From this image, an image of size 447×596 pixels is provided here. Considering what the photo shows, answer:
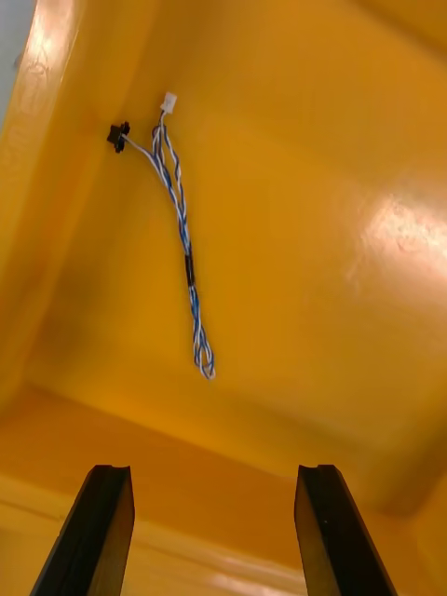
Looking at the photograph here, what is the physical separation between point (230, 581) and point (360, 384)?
14.0 cm

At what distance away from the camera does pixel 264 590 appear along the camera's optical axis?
0.204 m

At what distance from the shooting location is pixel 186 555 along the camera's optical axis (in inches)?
7.70

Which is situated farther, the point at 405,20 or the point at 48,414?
the point at 48,414

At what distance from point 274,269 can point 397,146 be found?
94 mm

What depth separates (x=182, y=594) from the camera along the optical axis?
291 mm

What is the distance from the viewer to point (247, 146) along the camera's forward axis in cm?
19.6

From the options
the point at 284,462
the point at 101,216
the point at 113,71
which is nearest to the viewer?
the point at 113,71

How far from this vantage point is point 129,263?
21.1cm

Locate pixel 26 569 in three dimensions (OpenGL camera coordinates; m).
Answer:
(-0.146, -0.210, -0.281)

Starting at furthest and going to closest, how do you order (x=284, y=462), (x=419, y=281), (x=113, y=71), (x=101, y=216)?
(x=284, y=462) > (x=419, y=281) > (x=101, y=216) > (x=113, y=71)

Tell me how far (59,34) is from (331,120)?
134mm

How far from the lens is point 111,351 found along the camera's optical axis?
0.748ft

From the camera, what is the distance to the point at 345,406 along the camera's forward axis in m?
0.247

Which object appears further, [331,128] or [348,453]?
[348,453]

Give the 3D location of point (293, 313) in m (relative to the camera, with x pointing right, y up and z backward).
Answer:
(0.048, -0.010, -0.225)

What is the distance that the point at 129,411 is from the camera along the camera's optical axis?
0.791ft

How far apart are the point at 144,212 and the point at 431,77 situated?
167 mm

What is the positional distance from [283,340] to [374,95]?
14.5 cm

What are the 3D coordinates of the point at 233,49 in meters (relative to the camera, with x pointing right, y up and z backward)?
(0.009, 0.124, -0.182)

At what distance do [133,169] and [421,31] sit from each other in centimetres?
16.1

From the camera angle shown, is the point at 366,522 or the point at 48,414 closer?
the point at 48,414

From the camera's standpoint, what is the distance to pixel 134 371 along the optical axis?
233mm
